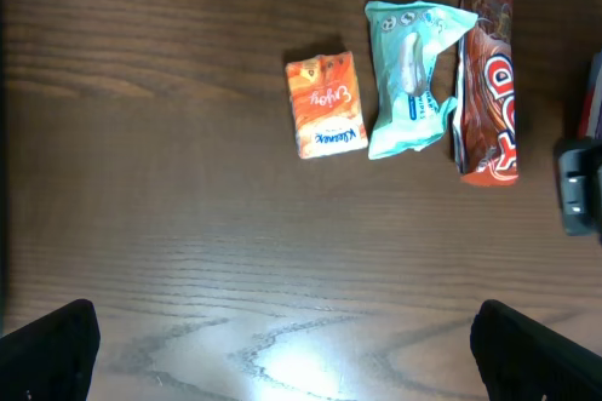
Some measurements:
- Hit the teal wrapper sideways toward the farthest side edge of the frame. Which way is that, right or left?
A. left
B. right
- A
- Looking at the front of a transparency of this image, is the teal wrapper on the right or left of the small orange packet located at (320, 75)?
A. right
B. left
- A
